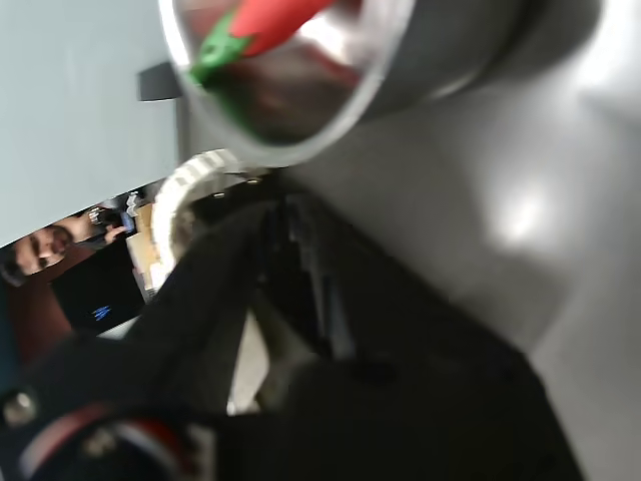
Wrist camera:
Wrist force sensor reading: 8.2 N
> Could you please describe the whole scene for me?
A dark gripper is close to a shiny metal surface, with a metal container near the top of the view holding a red object with a green end that looks like a chilli. In the background at the left, a person and a dark screen can be seen beside a pale panel. Much of the close-up part of the picture is blurry.
> Can you estimate how far the chilli seen at (271,20) is from the spot at (122,39)? (Unit: inches)
My estimate is 11.9 inches.
> between the spot at (122,39) and the chilli seen at (271,20) which is further from camera
Probably the spot at (122,39).
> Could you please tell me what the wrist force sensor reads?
The wrist force sensor reads 8.2 N.
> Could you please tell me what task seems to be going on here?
The gripper seems to be putting a red chilli-like object into a metal container or taking it out.
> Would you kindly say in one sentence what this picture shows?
It shows a blurry close-up of a dark gripper beside a metal container with a red and green chilli-like object in it, with a person in the background.
